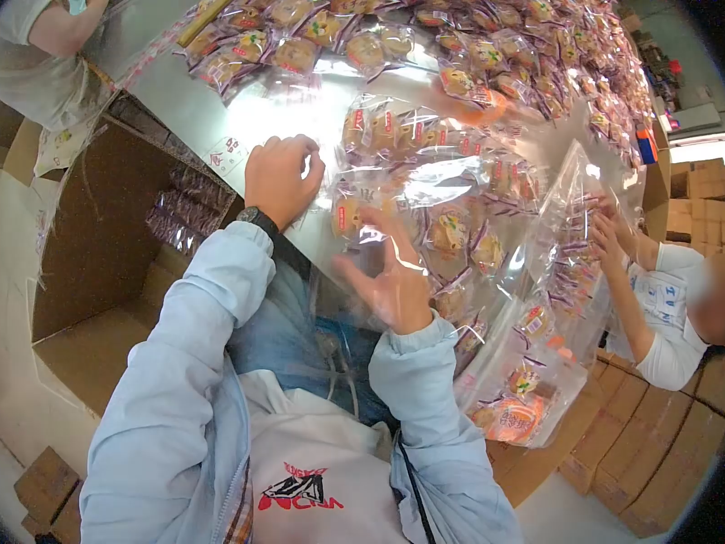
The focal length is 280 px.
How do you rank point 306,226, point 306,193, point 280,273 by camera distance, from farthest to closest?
point 280,273 > point 306,226 > point 306,193

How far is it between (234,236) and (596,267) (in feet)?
2.70

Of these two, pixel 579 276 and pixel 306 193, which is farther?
pixel 579 276

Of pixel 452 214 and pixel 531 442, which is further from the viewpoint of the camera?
pixel 531 442

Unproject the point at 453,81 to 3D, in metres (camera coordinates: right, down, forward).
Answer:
(0.148, -0.290, 0.340)

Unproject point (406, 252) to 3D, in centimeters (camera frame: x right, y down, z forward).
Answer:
(6.1, -2.8, 38.6)

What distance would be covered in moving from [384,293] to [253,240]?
15.6 centimetres

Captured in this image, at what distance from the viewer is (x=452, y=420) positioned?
1.071ft

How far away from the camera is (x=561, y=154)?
491mm

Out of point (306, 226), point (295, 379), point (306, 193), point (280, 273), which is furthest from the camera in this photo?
point (280, 273)

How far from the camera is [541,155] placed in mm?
467

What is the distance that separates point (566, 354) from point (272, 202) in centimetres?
64.0

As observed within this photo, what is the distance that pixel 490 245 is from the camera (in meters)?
0.41

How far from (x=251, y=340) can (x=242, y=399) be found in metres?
0.16

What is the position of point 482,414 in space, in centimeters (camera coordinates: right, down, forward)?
(22.0, 25.4, 41.9)

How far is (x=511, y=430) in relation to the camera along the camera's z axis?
0.48m

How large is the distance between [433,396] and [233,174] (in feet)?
1.30

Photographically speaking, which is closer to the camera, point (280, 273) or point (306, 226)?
point (306, 226)

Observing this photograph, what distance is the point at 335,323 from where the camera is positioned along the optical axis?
0.50 metres

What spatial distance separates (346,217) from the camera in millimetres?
324

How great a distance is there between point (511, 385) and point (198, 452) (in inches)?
19.92

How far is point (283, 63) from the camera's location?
290 mm

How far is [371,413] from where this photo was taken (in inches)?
18.37
